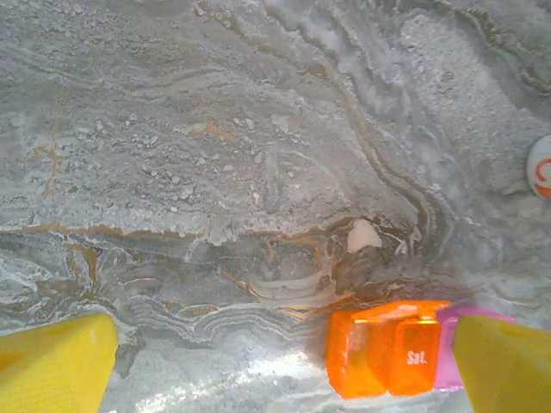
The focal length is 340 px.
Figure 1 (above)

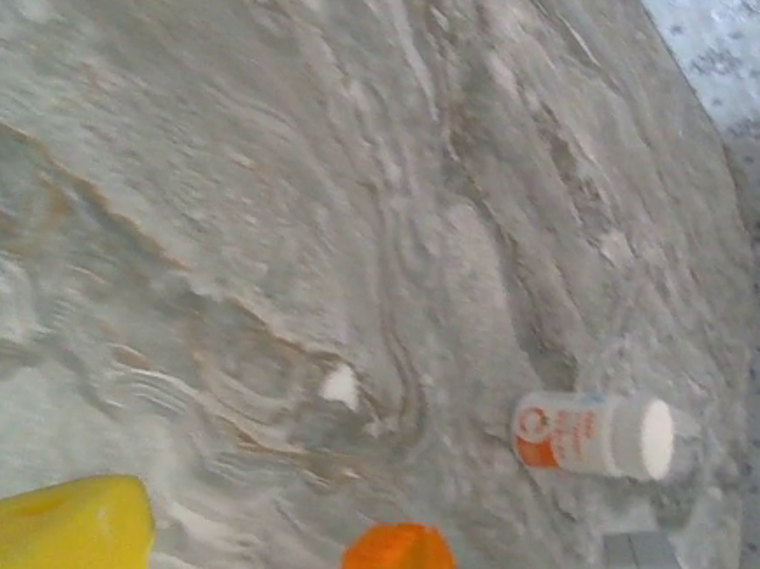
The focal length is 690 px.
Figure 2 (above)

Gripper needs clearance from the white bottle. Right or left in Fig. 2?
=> left
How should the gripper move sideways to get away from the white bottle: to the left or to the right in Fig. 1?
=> left
